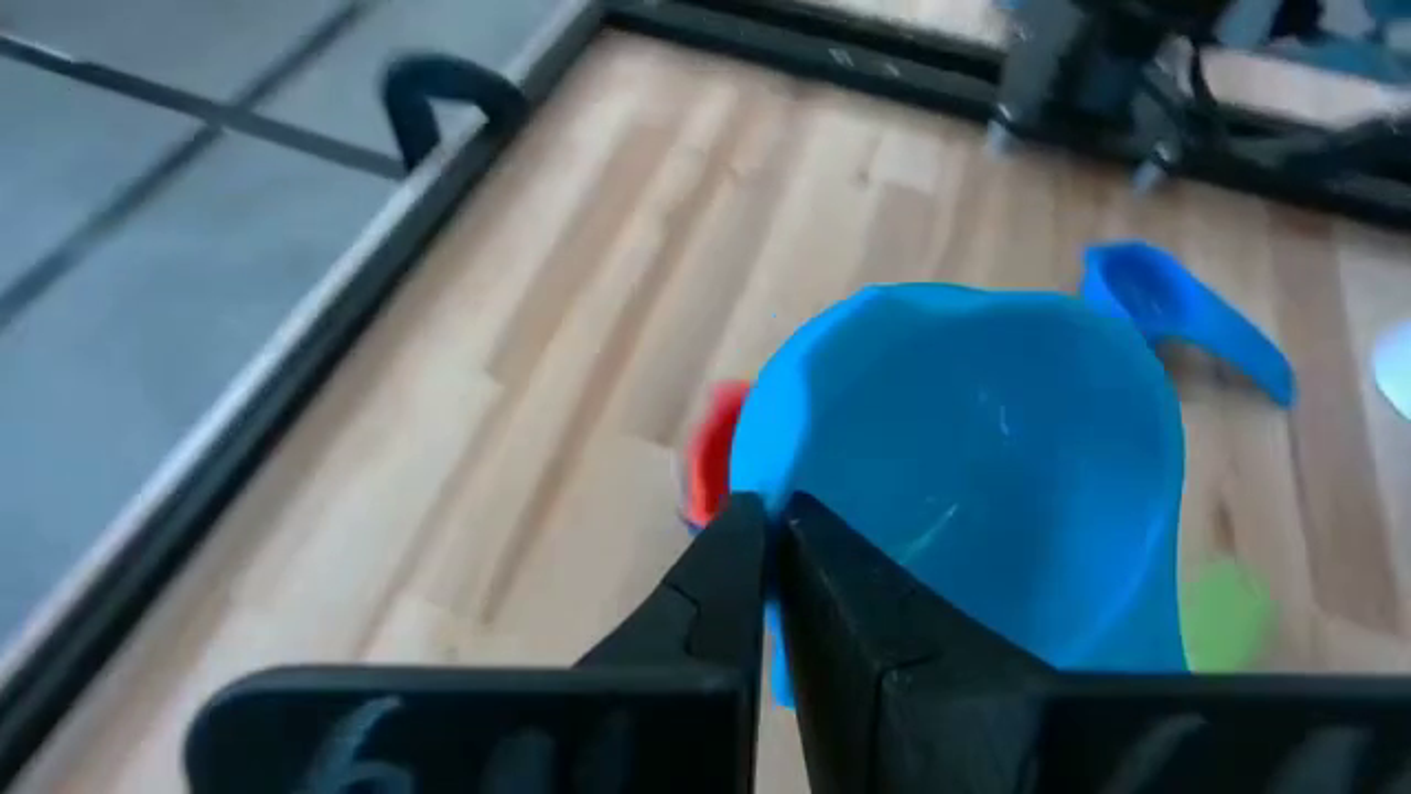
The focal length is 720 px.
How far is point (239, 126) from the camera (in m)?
1.787
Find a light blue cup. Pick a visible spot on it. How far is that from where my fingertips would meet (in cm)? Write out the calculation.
Where the fingertips would meet: at (776, 528), depth ≈ 11.0 cm
Light blue cup: at (962, 409), depth ≈ 13.0 cm
Ahead = object depth − fingertip depth = 13.0 − 11.0 = 2.0 cm
Right of the fingertips ≈ 3.6 cm
Down from the fingertips ≈ -1.8 cm
Total distance = √(ahead² + right² + down²) = √(2.0² + 3.6² + (-1.8)²) = 4.5 cm
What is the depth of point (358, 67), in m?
1.944
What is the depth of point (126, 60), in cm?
190.8
